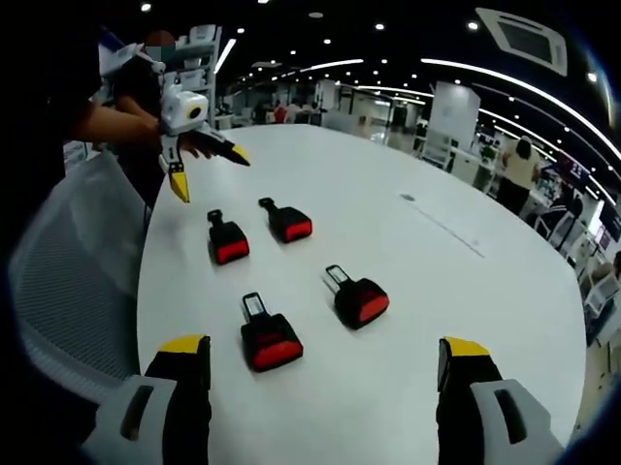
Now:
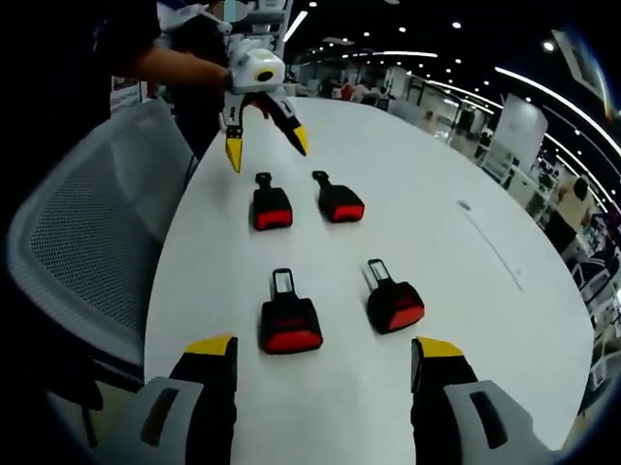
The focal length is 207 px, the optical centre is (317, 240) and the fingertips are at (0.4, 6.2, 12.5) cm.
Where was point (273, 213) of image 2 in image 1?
[230, 246]
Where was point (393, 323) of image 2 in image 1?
[362, 317]
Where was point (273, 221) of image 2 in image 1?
[231, 253]
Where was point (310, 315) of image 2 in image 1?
[286, 328]
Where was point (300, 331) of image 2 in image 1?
[280, 344]
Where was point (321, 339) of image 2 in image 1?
[301, 347]
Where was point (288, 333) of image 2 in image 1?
[270, 347]
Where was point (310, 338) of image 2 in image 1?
[292, 348]
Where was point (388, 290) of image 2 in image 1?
[350, 289]
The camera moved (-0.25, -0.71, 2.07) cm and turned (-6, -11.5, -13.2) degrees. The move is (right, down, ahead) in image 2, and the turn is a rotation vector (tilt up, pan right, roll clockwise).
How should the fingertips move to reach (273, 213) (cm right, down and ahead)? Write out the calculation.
Same point in image 1: (230, 246)
Lens distortion: small
Without the rotation = (230, 246) rotated by (6, 11.5, 13.2) degrees = (278, 210)
Disparity in x = 278 - 273 = 5 px, too small to triangulate
Estimated depth ≈ 25.2 cm
Right of the camera ≈ -5.5 cm
Down from the camera ≈ -3.4 cm
Offset = (right, down, depth) - fingertips = (-5.5, -3.4, 25.2) - (0.4, 6.2, 12.5) = (-5.9, -9.6, 12.7) cm
Would closing now pinch that exact spot? no
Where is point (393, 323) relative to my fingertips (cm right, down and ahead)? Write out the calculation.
Same point in image 1: (362, 317)
Lens distortion: too large to triangulate
Estimated depth ≈ 17.3 cm
Right of the camera ≈ 7.1 cm
Down from the camera ≈ 7.7 cm
Offset = (right, down, depth) - fingertips = (7.1, 7.7, 17.3) - (0.4, 6.2, 12.5) = (6.7, 1.5, 4.8) cm
Would closing now pinch that exact spot? no
